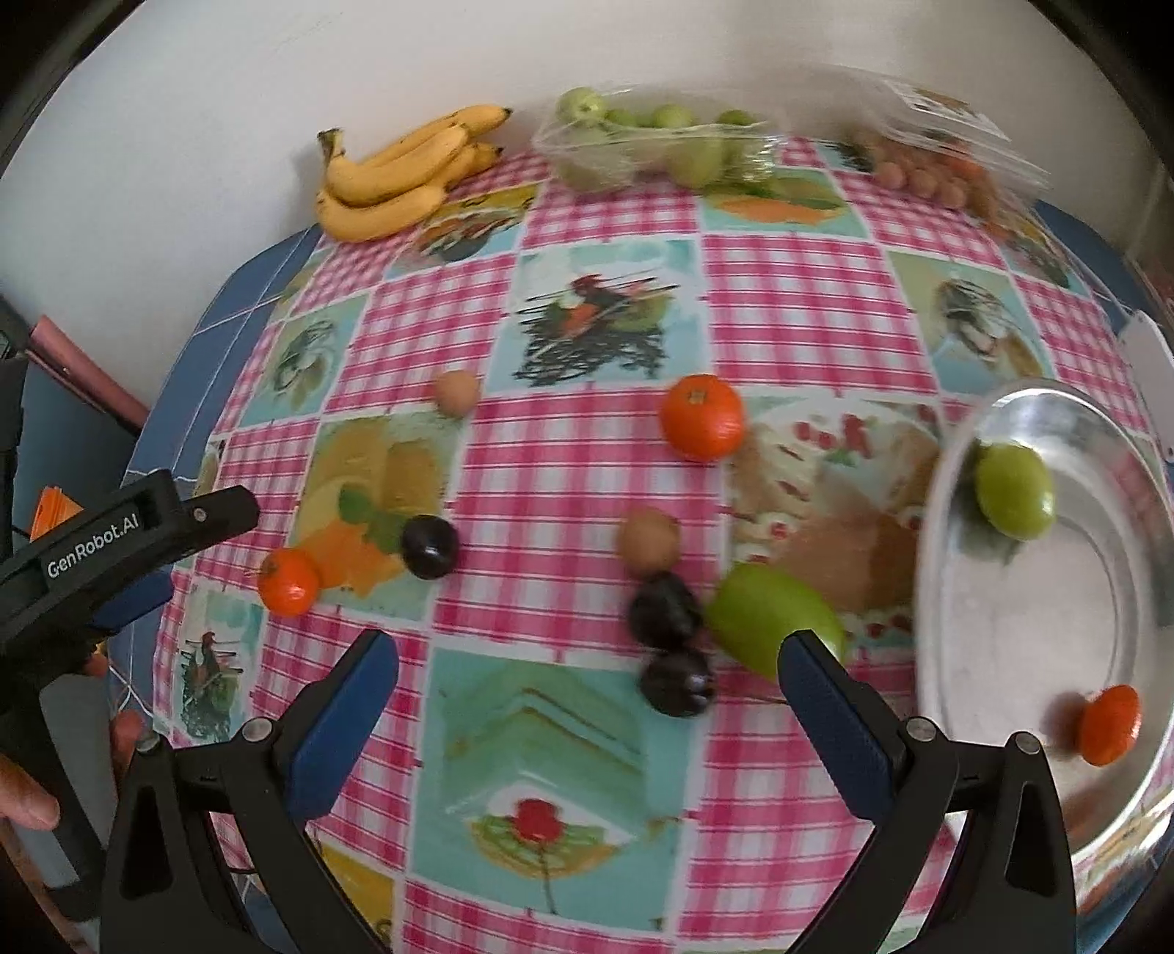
Guess how far the brown ball located at <650, 534> is from the lens. I need it in inches. Answer: about 7 inches
Report the point-to-point distance between the green fruit located at <760, 604> and the brown ball located at <650, 534>. I need it in inches. Answer: about 2 inches
Along the viewing direction, how far away is the green fruit located at <760, 604>? I need it in inches. Answer: about 5 inches
How wide should I open the fingers to get around the brown ball located at <650, 534>? I need it in inches. Answer: about 1 inch
Say the depth of the orange located at <703, 419>. I need it in inches. Answer: about 7 inches
